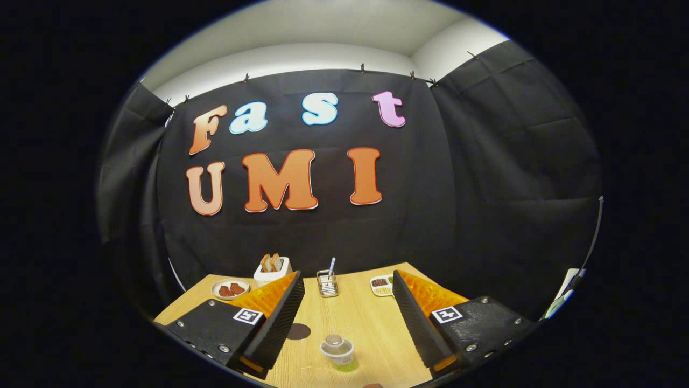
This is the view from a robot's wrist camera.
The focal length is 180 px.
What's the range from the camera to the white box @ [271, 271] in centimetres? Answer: Seen from the camera, the white box @ [271, 271] lies at a depth of 54.3cm.
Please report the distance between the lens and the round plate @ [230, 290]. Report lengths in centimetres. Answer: The z-distance from the camera to the round plate @ [230, 290] is 54.3cm.
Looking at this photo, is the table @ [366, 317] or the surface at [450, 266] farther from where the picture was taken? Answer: Looking at the table @ [366, 317] and the surface at [450, 266], the one further back is the surface at [450, 266].
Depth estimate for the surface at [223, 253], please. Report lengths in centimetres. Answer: The photo places the surface at [223, 253] at a depth of 72.8cm.
